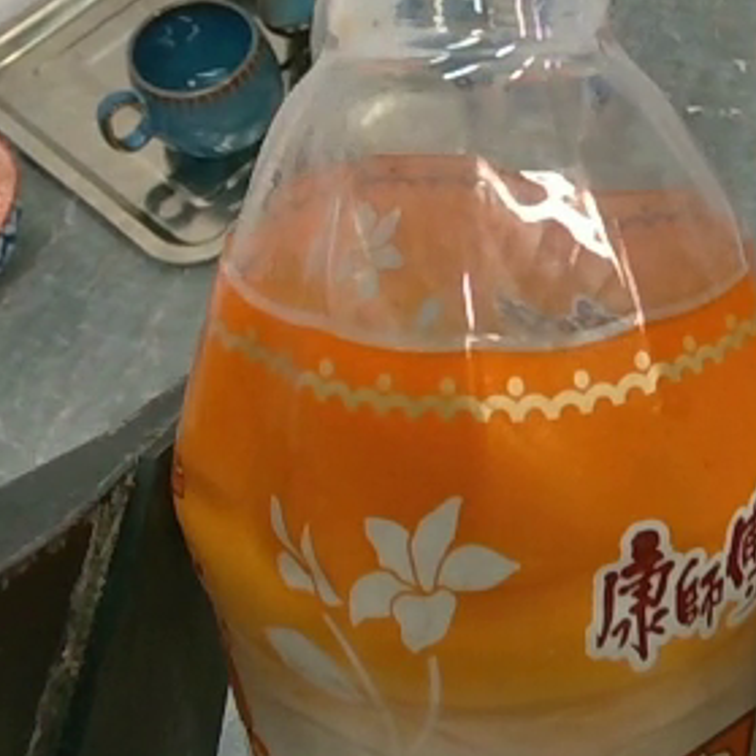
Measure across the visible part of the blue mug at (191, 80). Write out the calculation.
Real size ≈ 9.0 cm
Edge pixels: (191, 4), (191, 155)
Size in pixels = 155 − 4 = 151 px
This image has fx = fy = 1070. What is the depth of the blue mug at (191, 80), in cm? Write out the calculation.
Distance = focal length × real size ÷ size in pixels = 1070 × 9.0 ÷ 151 = 63.8 cm
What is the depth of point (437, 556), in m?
0.080
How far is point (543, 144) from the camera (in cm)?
8.9
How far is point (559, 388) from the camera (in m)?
0.080
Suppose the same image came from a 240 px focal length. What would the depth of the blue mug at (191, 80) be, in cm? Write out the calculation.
Distance = focal length × real size ÷ size in pixels = 240 × 9.0 ÷ 151 = 14.3 cm
